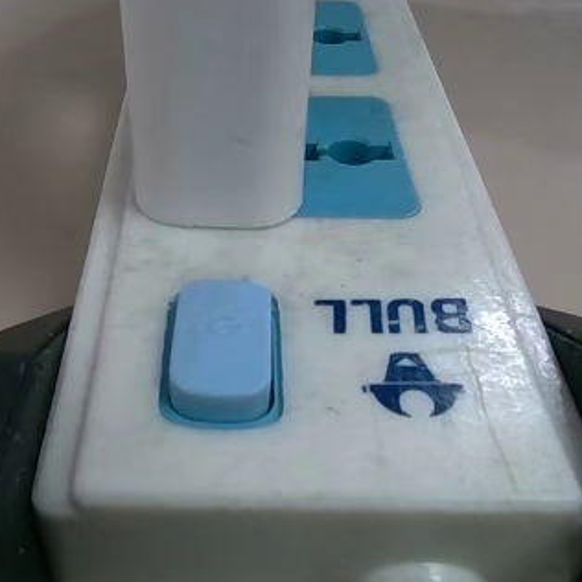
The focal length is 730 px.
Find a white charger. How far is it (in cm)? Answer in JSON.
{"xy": [209, 28], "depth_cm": 8.4}
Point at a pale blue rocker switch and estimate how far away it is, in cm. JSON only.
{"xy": [220, 354], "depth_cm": 7.9}
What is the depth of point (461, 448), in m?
0.074
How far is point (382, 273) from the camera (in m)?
0.094
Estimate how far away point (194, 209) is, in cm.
9.9
